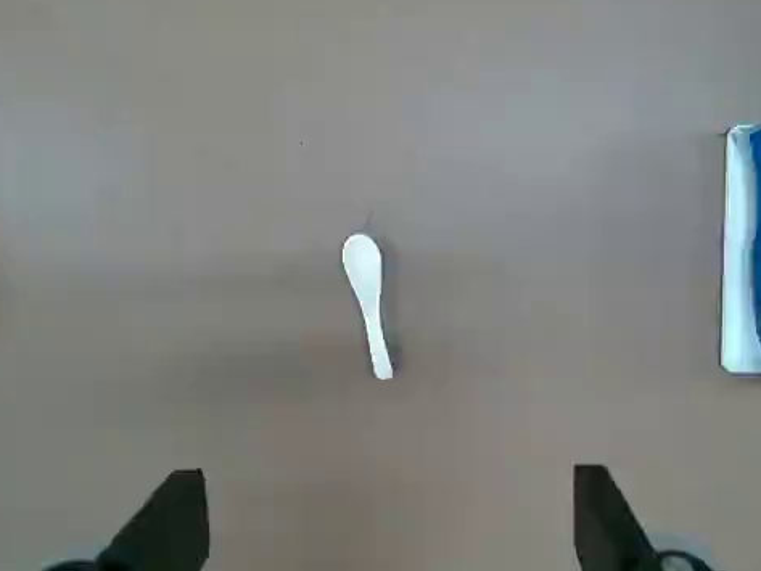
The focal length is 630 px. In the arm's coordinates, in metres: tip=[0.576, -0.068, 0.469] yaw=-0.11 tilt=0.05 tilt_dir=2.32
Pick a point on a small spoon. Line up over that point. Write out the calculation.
Small spoon: pixel (361, 256)
Where the gripper would land: (441, 269)
Offset right in the picture ~ -0.076 m
Offset up in the picture ~ 0.015 m
Picture right, in the arm's axes = (cos(yaw), sin(yaw)) = (cos(-0.11), sin(-0.11)) = (0.994, -0.110)
Picture up, in the arm's axes = (-sin(yaw), cos(yaw)) = (0.110, 0.994)
Move = offset right * picture right + offset up * picture up = -0.076 * (0.994, -0.110) + 0.015 * (0.110, 0.994) = (-0.074, 0.023) m
Goal = tip + move = (0.576, -0.068) + (-0.074, 0.023) = (0.502, -0.045) m
Distance to move = sqrt((-0.074)**2 + 0.023**2) = 0.077 m
Lined up already (within 0.02 m)? 0.077 >= 0.02, so no
